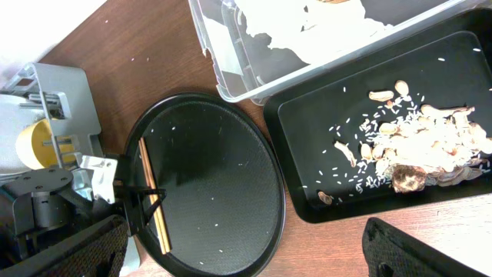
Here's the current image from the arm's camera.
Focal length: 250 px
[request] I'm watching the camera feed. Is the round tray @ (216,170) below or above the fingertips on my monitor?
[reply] above
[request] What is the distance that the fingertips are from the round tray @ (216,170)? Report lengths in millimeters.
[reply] approx 356 millimeters
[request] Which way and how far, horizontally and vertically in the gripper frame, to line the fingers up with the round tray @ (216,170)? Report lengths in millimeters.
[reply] left 51 millimeters, then down 167 millimeters
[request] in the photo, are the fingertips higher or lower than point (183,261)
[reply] higher
